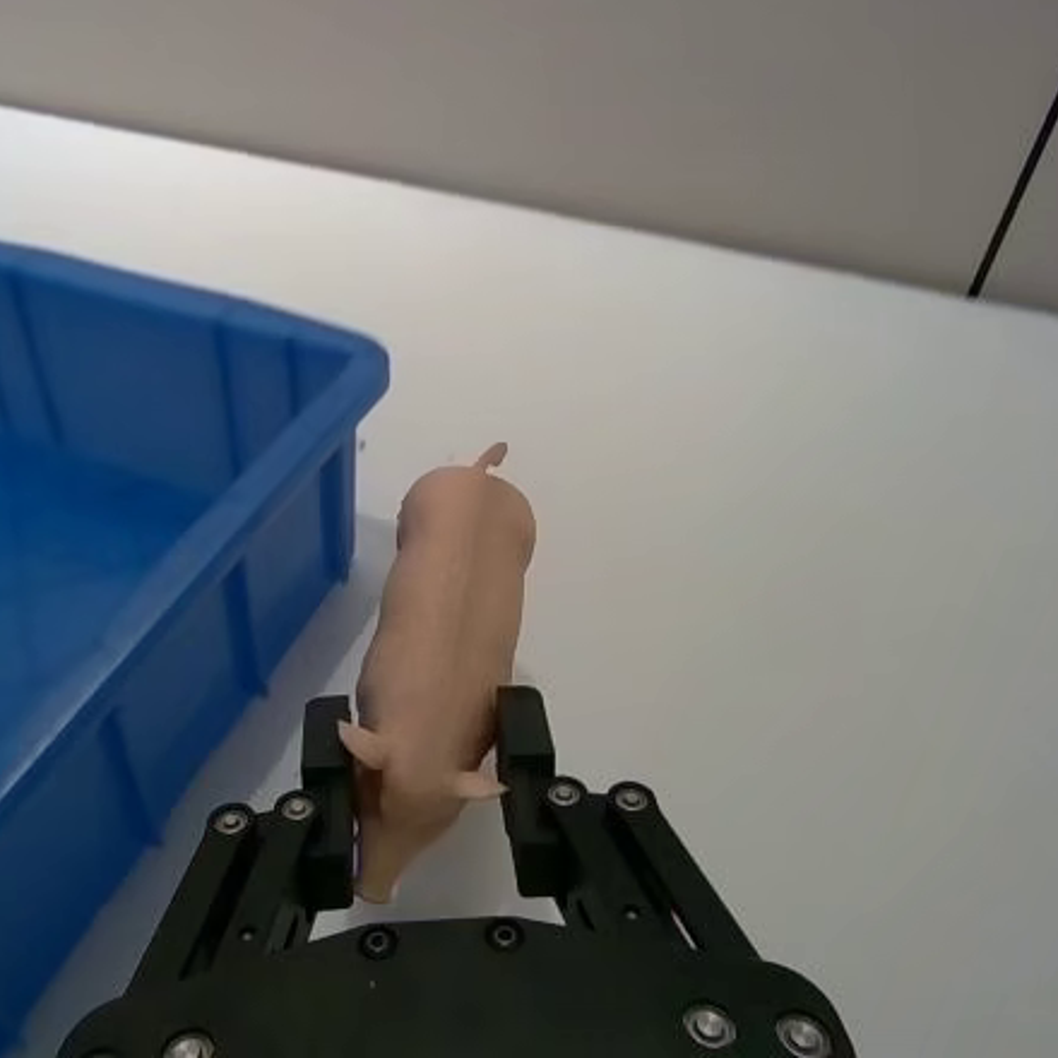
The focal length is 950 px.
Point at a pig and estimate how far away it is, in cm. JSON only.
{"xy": [446, 623], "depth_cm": 17.7}
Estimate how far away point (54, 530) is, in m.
0.30
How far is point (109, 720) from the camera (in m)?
0.18
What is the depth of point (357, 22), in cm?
48.5
